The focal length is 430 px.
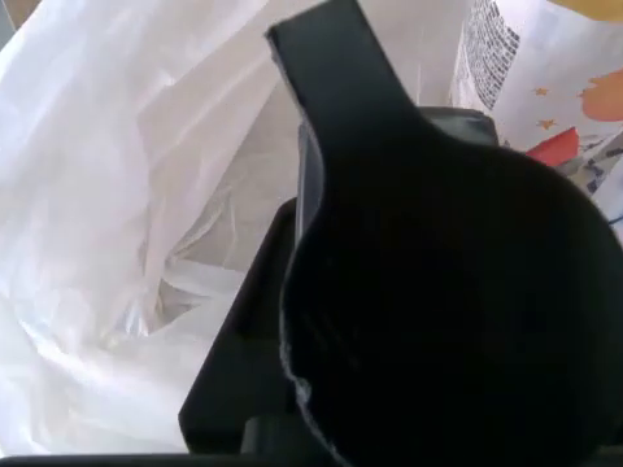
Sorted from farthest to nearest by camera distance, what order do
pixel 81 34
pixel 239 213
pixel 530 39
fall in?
pixel 239 213 → pixel 81 34 → pixel 530 39

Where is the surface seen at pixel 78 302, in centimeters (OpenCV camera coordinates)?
(-9.1, 2.7, 17.3)

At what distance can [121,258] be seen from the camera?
181mm

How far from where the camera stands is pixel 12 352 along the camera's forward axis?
0.502ft

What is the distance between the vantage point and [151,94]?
0.523ft

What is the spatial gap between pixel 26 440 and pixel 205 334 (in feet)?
0.235

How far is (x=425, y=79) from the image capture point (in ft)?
0.697

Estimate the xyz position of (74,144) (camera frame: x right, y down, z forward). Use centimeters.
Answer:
(-7.9, -3.0, 14.7)

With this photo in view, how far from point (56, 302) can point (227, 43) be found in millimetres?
120

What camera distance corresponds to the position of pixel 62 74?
0.446ft

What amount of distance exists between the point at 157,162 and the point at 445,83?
14.3 centimetres

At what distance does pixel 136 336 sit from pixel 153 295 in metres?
0.020

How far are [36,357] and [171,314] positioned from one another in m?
0.054

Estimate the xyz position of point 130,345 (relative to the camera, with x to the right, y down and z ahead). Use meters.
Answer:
(-0.076, 0.048, 0.185)

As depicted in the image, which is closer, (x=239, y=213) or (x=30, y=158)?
(x=30, y=158)

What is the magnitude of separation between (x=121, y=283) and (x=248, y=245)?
58 mm

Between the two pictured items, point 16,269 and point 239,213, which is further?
point 239,213

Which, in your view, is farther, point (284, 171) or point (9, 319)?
point (284, 171)

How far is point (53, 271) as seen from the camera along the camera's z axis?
164 mm

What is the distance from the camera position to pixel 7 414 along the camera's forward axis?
0.488 feet

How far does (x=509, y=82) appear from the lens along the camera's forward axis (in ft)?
0.357

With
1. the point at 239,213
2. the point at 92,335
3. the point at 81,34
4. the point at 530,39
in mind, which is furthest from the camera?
the point at 239,213

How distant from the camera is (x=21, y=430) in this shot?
149 mm
